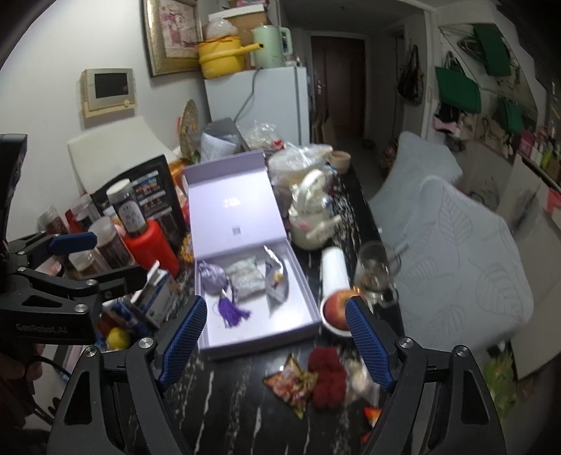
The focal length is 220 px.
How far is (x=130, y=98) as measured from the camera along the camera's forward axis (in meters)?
0.47

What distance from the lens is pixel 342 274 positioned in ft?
1.44

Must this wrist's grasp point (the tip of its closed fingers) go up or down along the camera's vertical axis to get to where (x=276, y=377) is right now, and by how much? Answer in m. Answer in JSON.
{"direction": "down", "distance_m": 0.182}

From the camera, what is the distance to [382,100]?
2484 mm

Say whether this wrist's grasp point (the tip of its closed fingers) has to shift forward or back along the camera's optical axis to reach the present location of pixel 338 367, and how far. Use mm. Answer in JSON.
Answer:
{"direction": "forward", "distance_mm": 150}

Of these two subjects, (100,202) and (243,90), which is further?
(243,90)

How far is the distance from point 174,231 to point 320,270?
1.278ft

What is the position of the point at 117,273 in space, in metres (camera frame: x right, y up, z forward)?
(-0.098, -0.022, 0.106)

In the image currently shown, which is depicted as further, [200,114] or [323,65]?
[323,65]

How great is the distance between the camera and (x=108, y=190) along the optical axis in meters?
0.33

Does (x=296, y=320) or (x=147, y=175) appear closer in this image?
(x=296, y=320)

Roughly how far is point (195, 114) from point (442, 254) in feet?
3.06

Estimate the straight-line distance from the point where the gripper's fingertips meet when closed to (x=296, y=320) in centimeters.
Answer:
30.0

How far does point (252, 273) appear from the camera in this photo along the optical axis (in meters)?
0.45

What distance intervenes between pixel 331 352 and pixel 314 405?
4.10 inches

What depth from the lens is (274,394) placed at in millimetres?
298

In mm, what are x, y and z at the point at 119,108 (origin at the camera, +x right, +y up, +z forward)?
(-478, 399, 436)

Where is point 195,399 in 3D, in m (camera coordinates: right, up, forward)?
(-0.144, -0.288, 0.288)

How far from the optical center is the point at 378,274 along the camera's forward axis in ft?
1.13

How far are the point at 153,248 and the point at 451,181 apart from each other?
83.1cm

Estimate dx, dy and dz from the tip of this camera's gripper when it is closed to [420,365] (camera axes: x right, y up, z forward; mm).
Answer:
(53, -11, -72)

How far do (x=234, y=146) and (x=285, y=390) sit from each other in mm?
642

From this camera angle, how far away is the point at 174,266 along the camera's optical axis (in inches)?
19.49

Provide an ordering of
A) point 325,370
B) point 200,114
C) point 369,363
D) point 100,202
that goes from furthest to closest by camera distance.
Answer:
point 200,114, point 100,202, point 325,370, point 369,363

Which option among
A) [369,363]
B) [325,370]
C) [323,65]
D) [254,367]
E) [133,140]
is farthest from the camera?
[323,65]

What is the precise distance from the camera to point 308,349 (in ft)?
1.17

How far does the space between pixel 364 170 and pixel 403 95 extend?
3.657 feet
